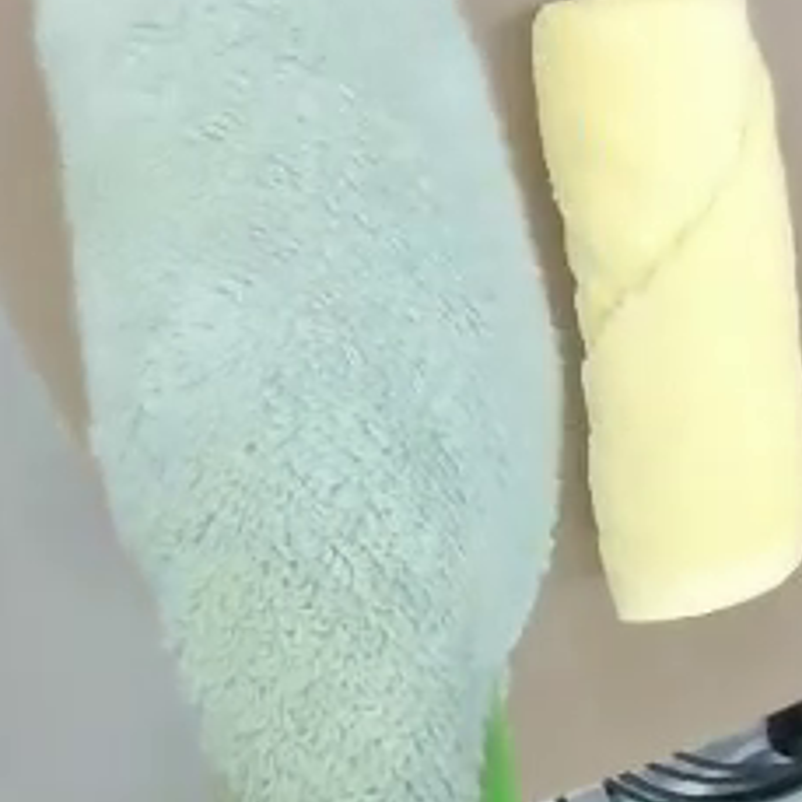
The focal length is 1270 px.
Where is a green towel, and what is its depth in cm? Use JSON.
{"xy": [295, 355], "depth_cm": 13.1}
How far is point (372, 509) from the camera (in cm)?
12.4
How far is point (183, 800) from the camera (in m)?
1.603
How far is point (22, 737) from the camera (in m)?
1.608
